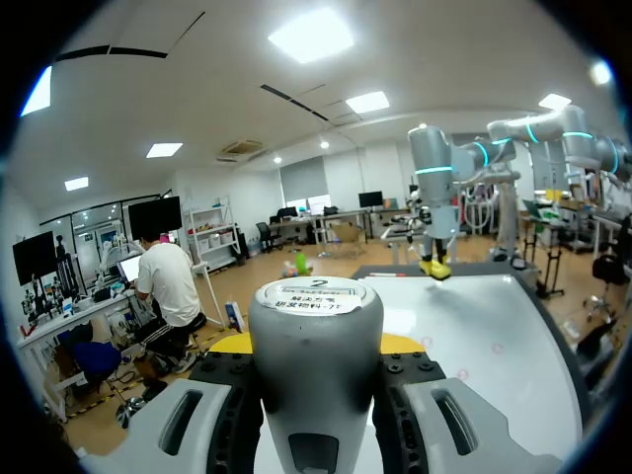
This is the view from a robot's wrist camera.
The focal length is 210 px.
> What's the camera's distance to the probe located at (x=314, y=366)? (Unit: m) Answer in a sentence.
The z-distance from the camera to the probe located at (x=314, y=366) is 0.060 m.
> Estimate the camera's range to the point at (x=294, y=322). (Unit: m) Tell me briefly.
The depth of the point at (x=294, y=322) is 0.061 m.
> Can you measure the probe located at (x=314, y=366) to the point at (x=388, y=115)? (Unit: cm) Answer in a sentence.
The segment joining the probe located at (x=314, y=366) and the point at (x=388, y=115) has a length of 426.0 cm.
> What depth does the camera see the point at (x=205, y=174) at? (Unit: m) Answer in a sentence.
Along the camera's viewing axis, the point at (x=205, y=174) is 4.310 m out.
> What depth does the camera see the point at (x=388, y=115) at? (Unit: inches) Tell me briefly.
The point at (x=388, y=115) is at a depth of 128.7 in.
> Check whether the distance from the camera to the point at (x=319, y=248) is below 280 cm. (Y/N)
N
